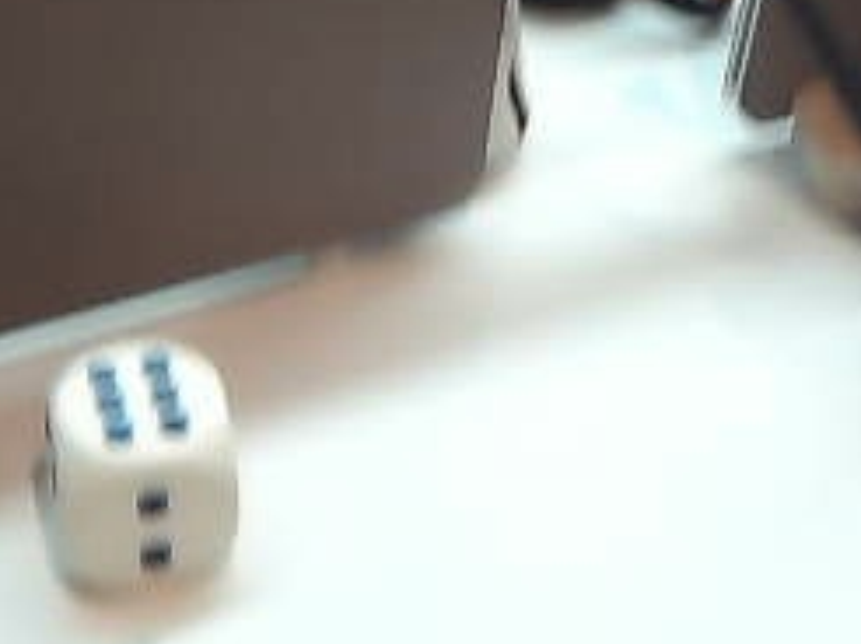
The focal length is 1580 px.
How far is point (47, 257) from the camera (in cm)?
84.0
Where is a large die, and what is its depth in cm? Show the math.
Location: (141, 467)
Edge pixels: (138, 341), (138, 582)
Size in pixels = 582 − 341 = 241 px
Physical size ≈ 11.4 cm
Distance from the camera = focal length × physical size ÷ size in pixels = 1580 × 11.4 ÷ 241 = 74.7 cm
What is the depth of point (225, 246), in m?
0.90
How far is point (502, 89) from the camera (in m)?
1.01
